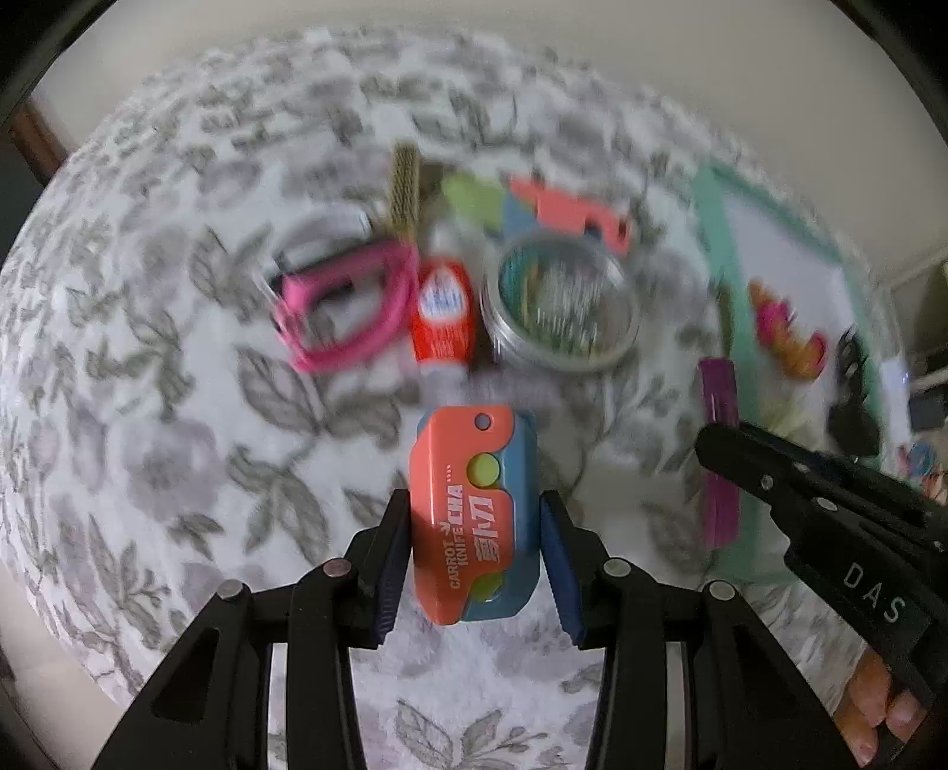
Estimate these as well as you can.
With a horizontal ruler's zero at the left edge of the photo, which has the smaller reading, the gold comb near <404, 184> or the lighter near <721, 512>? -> The gold comb.
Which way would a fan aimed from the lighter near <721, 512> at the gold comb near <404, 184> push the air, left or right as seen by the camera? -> Left.
